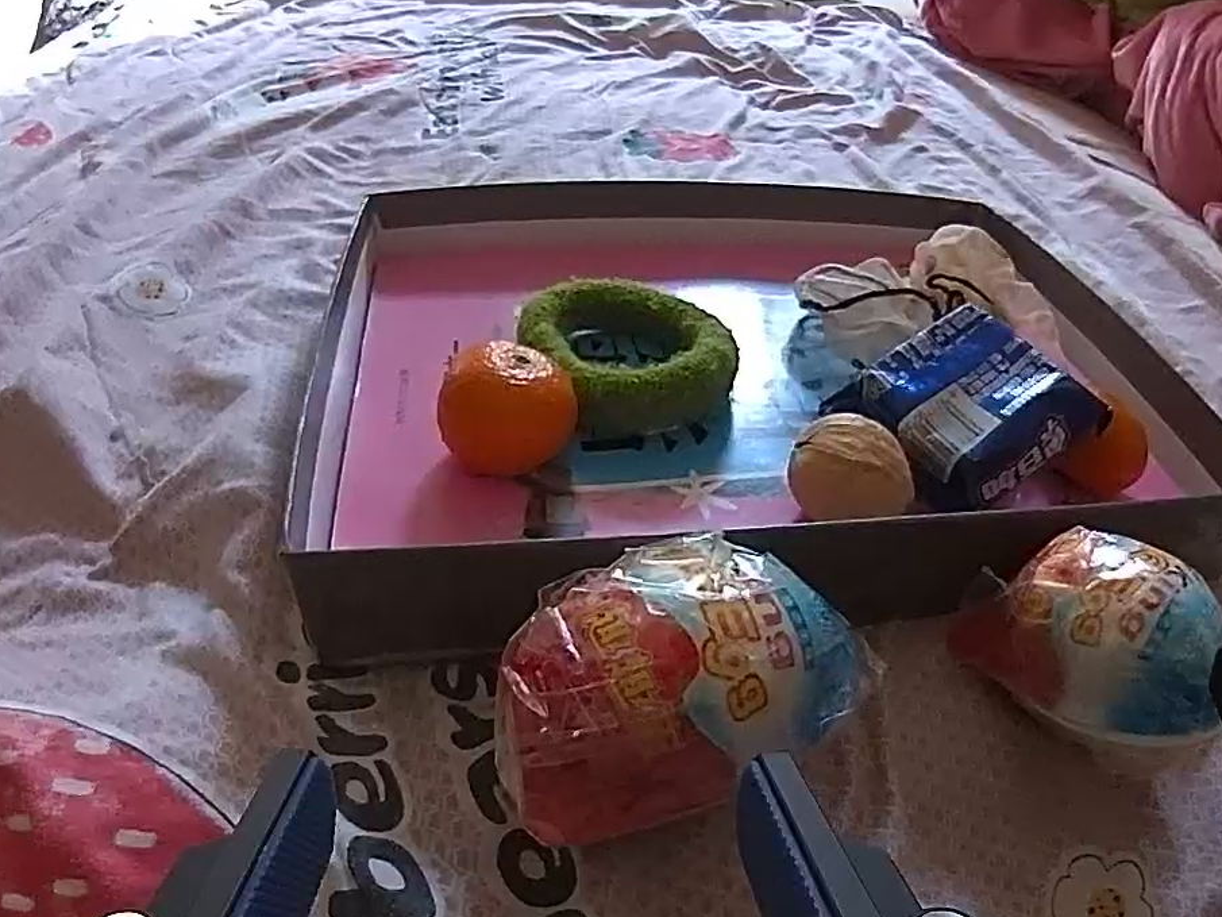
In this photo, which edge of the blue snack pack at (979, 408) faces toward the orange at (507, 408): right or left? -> Left
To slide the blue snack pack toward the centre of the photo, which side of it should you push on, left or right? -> Right
